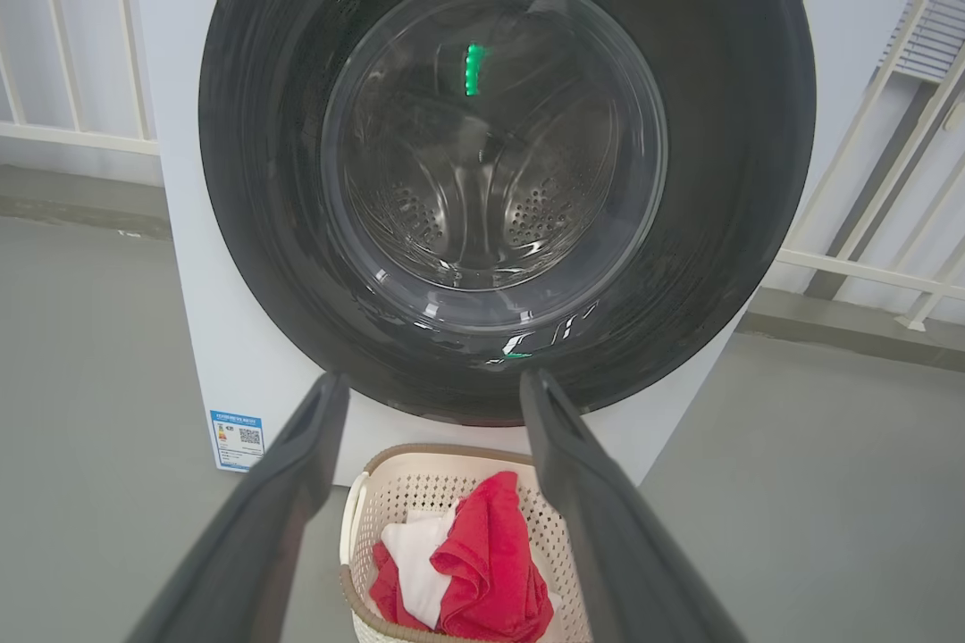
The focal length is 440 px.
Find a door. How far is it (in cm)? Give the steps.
Pixel: (719, 179)
Opposite edges: (214, 212), (793, 212)
Span in the image = 793 - 214 = 579 px
Physical span ≈ 51.4 cm
Distance = focal length × physical span / span in the image = 440 × 51.4 / 579 = 39.1 cm
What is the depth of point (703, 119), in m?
0.344
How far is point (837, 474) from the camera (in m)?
0.885
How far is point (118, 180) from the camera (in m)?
1.260
